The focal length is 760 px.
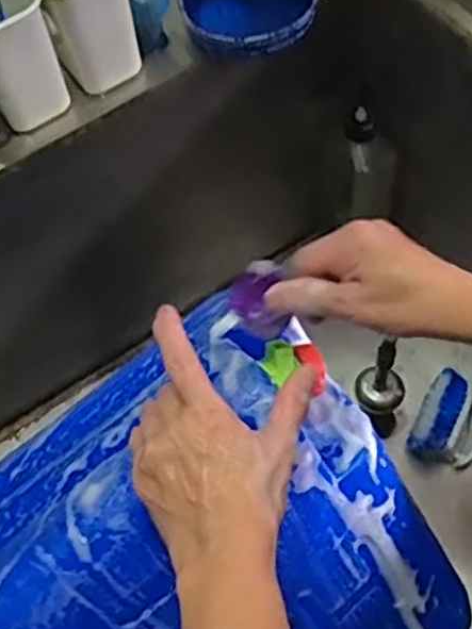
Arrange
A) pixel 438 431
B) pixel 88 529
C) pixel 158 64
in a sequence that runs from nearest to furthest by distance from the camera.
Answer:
1. pixel 88 529
2. pixel 158 64
3. pixel 438 431

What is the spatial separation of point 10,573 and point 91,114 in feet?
1.311

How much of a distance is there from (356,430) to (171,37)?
0.405 meters

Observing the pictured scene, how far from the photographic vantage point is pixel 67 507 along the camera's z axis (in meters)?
0.497

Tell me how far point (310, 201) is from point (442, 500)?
0.396 m

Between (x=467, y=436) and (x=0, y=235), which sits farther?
(x=467, y=436)

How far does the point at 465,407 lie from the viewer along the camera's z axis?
909 millimetres

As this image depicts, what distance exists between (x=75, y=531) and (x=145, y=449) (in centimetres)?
8.7

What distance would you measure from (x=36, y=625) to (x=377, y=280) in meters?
0.301

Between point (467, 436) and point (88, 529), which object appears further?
point (467, 436)

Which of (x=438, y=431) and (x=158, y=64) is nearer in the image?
(x=158, y=64)

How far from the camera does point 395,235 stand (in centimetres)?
47.0

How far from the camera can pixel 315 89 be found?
86.6 centimetres

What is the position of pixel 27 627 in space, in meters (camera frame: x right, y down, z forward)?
(-0.130, 0.196, 0.476)

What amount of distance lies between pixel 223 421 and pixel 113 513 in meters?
0.110

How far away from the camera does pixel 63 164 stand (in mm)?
677

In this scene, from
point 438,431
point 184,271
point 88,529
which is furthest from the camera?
point 184,271

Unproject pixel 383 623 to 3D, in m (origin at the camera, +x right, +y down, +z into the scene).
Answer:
(0.118, 0.247, 0.605)

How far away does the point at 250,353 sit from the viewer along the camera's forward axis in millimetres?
547

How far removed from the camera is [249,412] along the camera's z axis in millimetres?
501

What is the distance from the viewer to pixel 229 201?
99.6cm

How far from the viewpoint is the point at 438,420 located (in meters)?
0.861

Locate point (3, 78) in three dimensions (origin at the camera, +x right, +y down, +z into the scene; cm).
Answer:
(-18.3, -18.6, 60.6)
